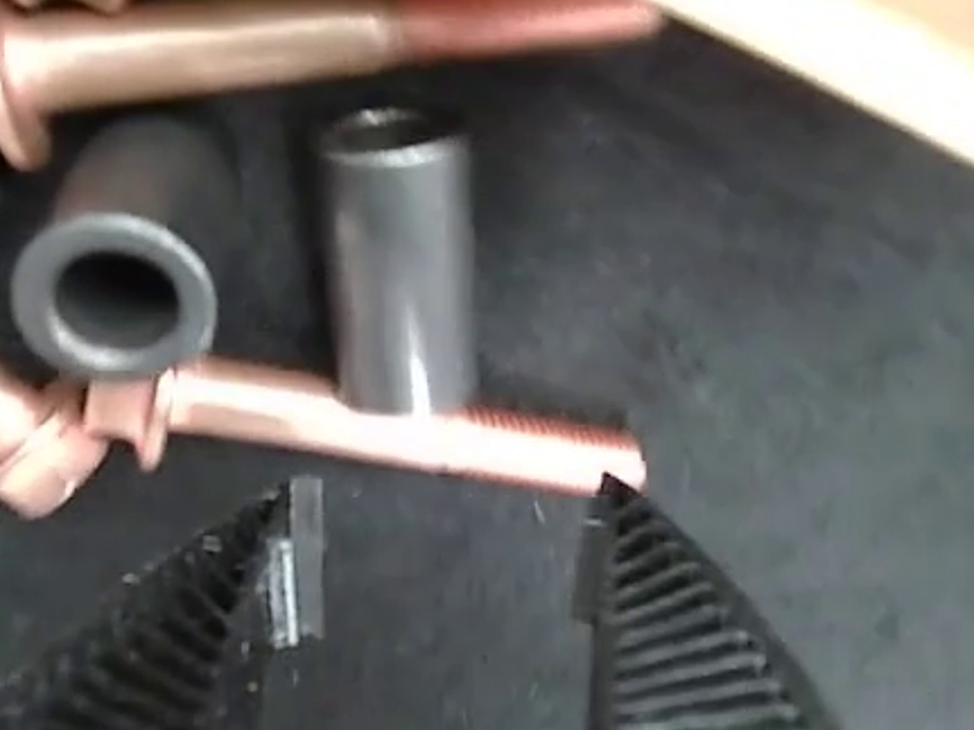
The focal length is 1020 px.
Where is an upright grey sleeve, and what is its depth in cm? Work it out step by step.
Location: (398, 265)
Edges: (391, 107), (401, 412)
Span in the image = sqrt((401 - 391)**2 + (412 - 107)**2) = 305 px
Actual span ~ 4.2 cm
Distance = focal length * actual span / span in the image = 1020 * 4.2 / 305 = 14.0 cm
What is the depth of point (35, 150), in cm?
13.3
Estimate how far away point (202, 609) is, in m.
0.109
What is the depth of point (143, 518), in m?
0.161
